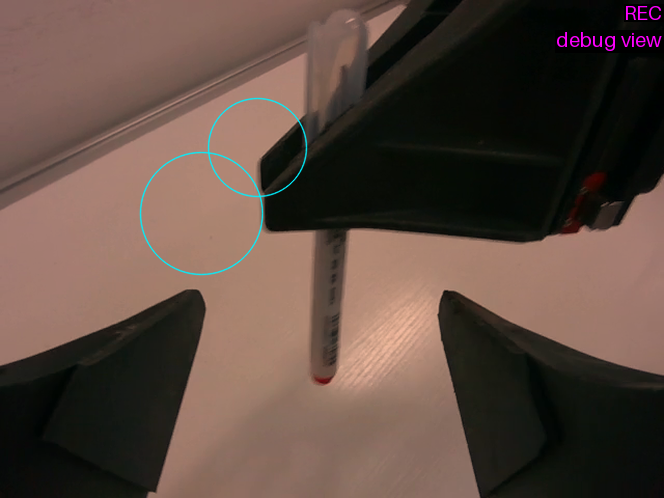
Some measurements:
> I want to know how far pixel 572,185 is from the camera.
10.6 centimetres
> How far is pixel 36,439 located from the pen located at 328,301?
9.1 centimetres
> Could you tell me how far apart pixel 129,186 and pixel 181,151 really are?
8.1 centimetres
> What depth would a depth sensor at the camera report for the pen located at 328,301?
14.4 centimetres
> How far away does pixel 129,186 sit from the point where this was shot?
48.7 centimetres
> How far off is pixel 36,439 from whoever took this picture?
6.8 centimetres
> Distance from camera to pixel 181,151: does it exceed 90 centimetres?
nope
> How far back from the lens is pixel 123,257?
44.1 centimetres
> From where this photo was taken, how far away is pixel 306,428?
37.7 centimetres
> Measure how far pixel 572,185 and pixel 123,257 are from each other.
44.6 centimetres
